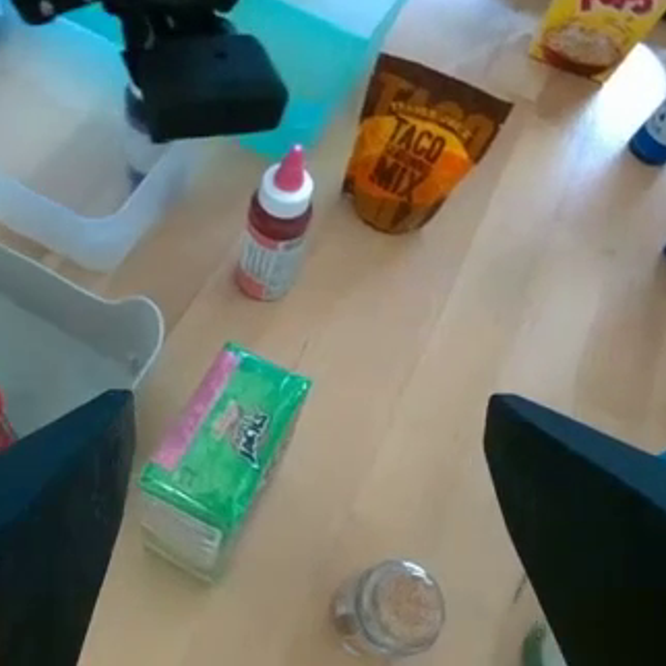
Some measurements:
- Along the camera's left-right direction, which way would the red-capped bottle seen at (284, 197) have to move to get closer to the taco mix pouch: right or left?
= right
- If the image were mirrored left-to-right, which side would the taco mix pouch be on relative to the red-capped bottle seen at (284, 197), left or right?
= left
